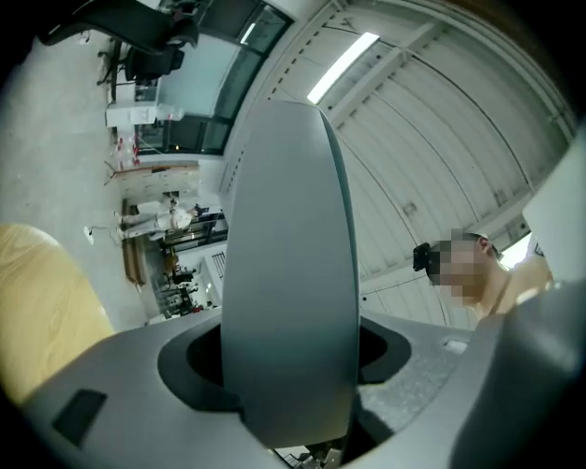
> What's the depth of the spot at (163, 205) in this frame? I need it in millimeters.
2946
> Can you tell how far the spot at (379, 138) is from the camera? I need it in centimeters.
139.0
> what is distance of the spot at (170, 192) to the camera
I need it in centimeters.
285.2
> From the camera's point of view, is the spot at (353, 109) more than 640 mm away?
Yes.
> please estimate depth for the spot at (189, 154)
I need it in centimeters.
293.5
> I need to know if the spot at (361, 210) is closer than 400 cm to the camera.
Yes.
